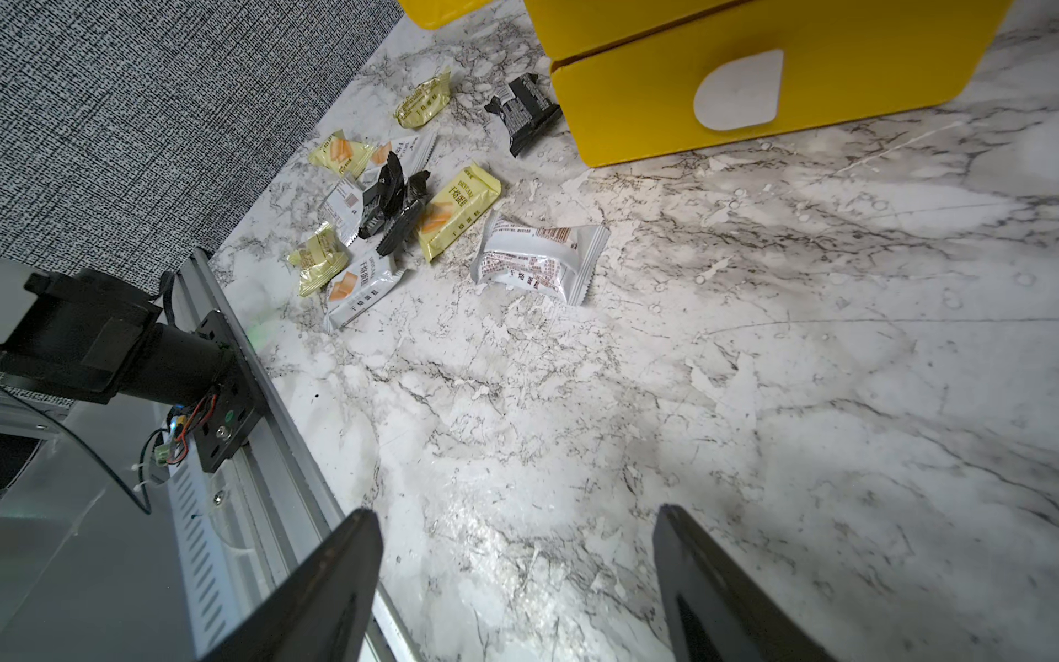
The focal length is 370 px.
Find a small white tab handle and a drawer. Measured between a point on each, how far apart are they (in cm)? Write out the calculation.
Small white tab handle: pixel (737, 95), depth: about 18.9 cm
Drawer: pixel (873, 58), depth: about 16.9 cm
Gap across the image: about 5.1 cm
Depth gap = 18.9 - 16.9 = 2.0 cm
Total distance = sqrt(gap across the image^2 + depth gap^2) = sqrt(5.1^2 + 2.0^2) = 5.5 cm
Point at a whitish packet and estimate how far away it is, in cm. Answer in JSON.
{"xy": [531, 258], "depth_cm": 23.8}
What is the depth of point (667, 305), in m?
0.206
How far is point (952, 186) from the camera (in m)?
0.168
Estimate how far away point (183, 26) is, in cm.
50.0
